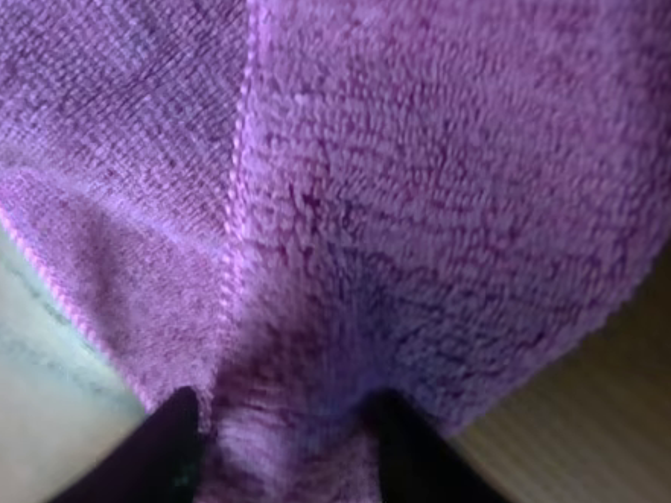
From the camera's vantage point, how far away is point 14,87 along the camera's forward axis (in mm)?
71

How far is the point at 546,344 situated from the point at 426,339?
19 millimetres

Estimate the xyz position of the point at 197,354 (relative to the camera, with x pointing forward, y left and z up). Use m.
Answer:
(0.100, 0.029, -0.022)

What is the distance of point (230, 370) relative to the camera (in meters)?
0.084

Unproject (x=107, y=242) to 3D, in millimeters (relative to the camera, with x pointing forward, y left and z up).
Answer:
(98, 47, 2)

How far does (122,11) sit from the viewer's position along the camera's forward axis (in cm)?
6.8

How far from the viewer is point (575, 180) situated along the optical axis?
0.074m

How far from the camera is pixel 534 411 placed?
117mm

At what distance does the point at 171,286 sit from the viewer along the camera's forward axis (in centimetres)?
9.7

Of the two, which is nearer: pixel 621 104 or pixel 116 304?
pixel 621 104

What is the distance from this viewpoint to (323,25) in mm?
67

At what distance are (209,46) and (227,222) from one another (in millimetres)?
27

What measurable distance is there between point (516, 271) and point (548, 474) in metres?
0.069

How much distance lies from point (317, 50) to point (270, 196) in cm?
2.2

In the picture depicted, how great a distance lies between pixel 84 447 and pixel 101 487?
0.268 feet

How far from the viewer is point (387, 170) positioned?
74mm

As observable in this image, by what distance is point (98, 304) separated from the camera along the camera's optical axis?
103 millimetres

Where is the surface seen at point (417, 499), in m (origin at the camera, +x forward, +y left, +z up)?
(0.064, -0.010, -0.031)

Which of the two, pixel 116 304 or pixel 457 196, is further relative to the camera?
pixel 116 304

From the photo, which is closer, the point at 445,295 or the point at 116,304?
the point at 445,295

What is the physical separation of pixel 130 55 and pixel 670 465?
0.140 meters
